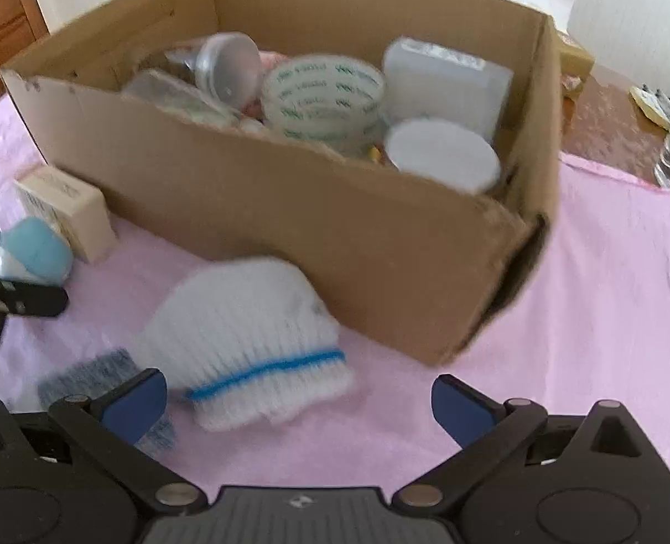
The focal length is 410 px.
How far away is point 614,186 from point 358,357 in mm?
253

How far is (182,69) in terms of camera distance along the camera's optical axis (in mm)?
233

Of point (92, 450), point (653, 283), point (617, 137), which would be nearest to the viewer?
point (92, 450)

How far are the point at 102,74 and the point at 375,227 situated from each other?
0.833 feet

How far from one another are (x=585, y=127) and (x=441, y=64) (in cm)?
19.4

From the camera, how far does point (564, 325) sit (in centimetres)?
19.8

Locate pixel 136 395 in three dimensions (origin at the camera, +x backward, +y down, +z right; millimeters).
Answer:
(-101, 34, -55)

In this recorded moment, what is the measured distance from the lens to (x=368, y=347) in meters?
0.189

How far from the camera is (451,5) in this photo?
0.774 ft

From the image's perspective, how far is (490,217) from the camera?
101mm

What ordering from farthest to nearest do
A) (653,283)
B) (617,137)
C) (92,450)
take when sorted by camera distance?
(617,137), (653,283), (92,450)

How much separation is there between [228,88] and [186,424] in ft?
0.653

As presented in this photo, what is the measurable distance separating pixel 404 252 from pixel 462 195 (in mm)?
32

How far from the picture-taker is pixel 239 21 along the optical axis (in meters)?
0.319

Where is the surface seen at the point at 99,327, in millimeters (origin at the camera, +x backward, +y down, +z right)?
(-190, 29, -123)

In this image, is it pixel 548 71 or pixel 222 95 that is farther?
pixel 222 95

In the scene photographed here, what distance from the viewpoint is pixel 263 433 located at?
0.537ft

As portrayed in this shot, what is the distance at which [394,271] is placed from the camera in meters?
0.138

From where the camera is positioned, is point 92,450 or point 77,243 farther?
point 77,243

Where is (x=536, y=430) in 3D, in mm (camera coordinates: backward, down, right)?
(-77, 34, 45)

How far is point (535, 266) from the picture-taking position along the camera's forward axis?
0.112m

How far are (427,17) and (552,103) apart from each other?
16.8 centimetres
